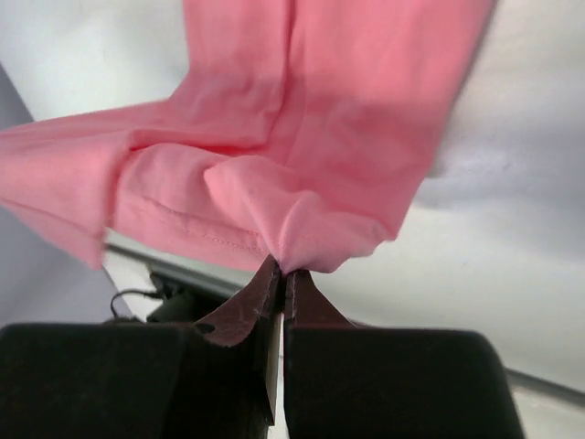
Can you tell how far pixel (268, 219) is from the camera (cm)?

Maybe 14.0 centimeters.

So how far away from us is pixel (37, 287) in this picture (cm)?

Roughly 62.2 centimeters from the viewpoint.

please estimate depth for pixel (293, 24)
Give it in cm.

That's 20.5 centimeters.

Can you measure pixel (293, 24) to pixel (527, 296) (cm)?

I get 21.6 centimeters.

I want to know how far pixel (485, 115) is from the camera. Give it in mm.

Its depth is about 181 millimeters.

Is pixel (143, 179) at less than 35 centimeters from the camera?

Yes

